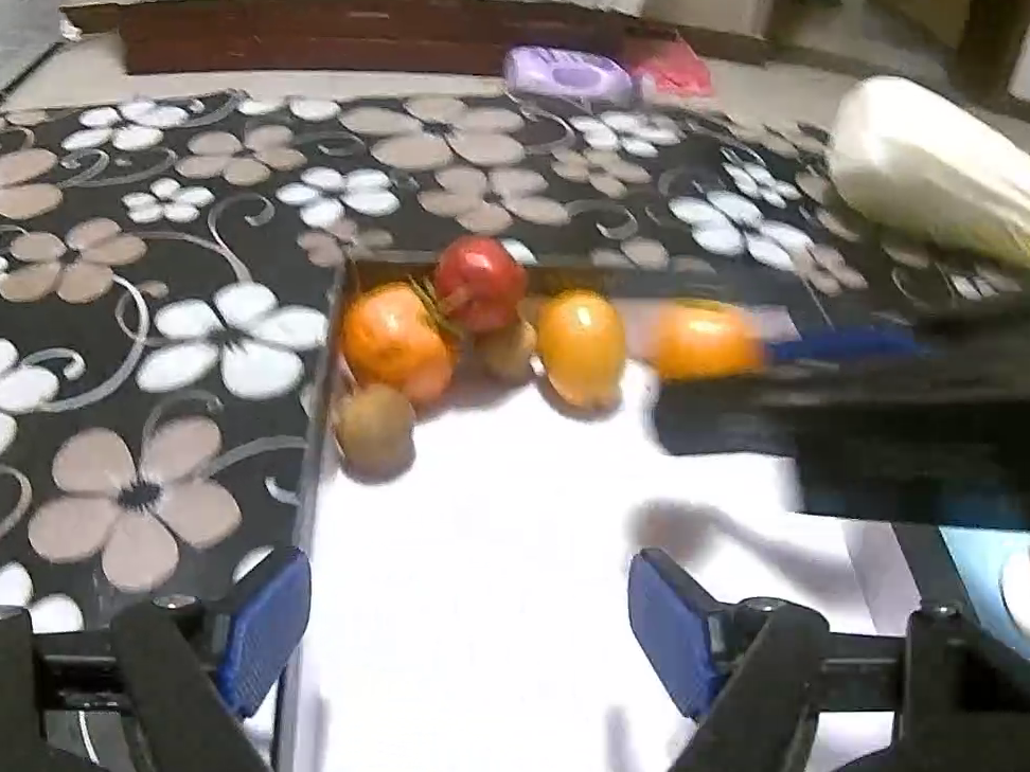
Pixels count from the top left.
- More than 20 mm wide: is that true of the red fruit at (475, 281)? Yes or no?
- Yes
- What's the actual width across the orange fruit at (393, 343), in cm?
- I'd estimate 3.1 cm.
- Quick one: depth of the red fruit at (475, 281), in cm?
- 25.0 cm, roughly.
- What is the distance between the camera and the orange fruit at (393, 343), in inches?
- The orange fruit at (393, 343) sits about 10.0 in away.
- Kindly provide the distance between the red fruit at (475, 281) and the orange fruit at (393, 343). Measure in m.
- Looks like 0.033 m.
